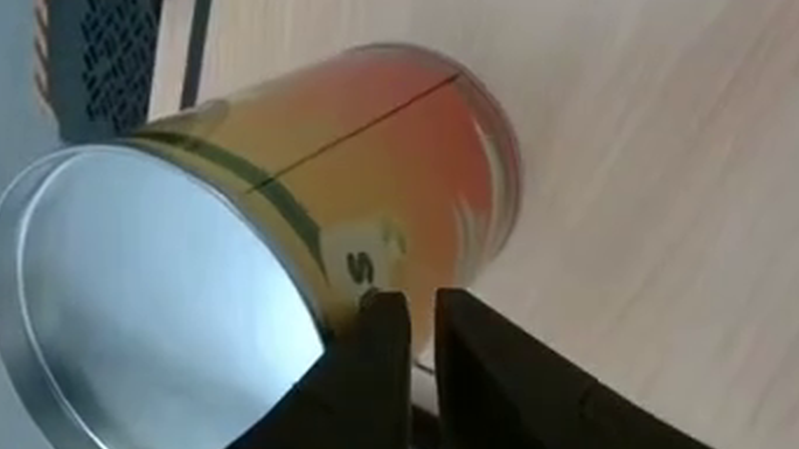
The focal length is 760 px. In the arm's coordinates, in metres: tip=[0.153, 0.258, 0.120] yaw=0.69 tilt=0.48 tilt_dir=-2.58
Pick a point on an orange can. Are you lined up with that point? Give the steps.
Orange can: pixel (293, 265)
Where the gripper would land: (551, 181)
Gap right in the image ≈ -0.012 m
Gap up in the image ≈ 0.012 m, after correcting for the viewing angle (in raw pixels, the point is below the landing spot)
Image right, in the arm's axes = (cos(yaw), sin(yaw)) = (cos(0.69), sin(0.69)) = (0.771, 0.637)
Image up, in the arm's axes = (-sin(yaw), cos(yaw)) = (-0.637, 0.771)
Move = gap right × image right + gap up × image up = -0.012 × (0.771, 0.637) + 0.012 × (-0.637, 0.771) = (-0.017, 0.002) m
New position = tip + move = (0.153, 0.258) + (-0.017, 0.002) = (0.136, 0.260) m
Length of the move = √((-0.017)² + 0.002²) = 0.017 m
Lined up (within 0.02 m)? 0.017 < 0.02, so yes
